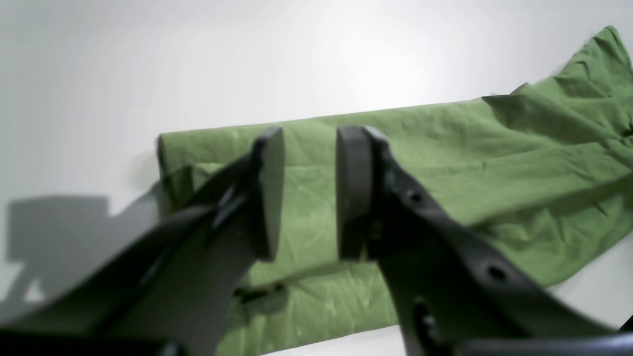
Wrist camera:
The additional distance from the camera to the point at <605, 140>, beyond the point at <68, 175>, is 6.9 inches.
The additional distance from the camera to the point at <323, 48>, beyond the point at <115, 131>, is 3.4 inches.
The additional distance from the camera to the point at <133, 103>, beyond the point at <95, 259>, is 1.4 inches.
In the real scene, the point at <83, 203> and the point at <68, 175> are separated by 0.8 inches, point to point.
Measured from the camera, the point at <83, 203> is 7.6 inches away.
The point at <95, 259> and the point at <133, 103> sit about 4.2 inches from each other.
